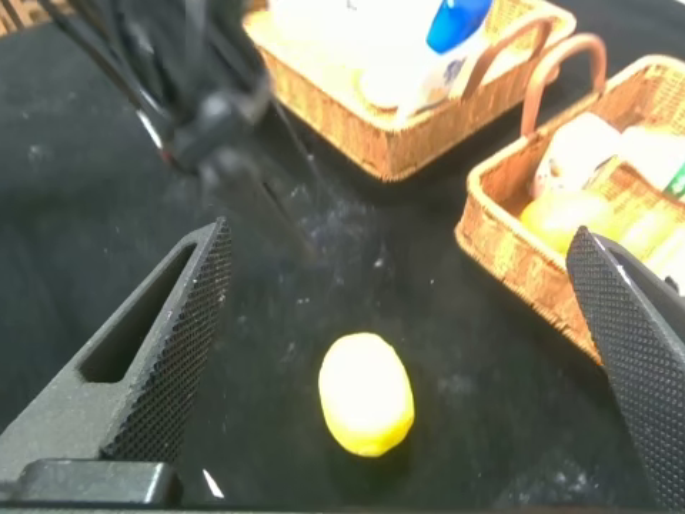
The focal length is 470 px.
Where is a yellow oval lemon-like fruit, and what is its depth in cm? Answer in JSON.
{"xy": [363, 380], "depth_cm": 30.3}
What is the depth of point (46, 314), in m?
0.384
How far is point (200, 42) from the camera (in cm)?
25.3
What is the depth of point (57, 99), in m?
0.550
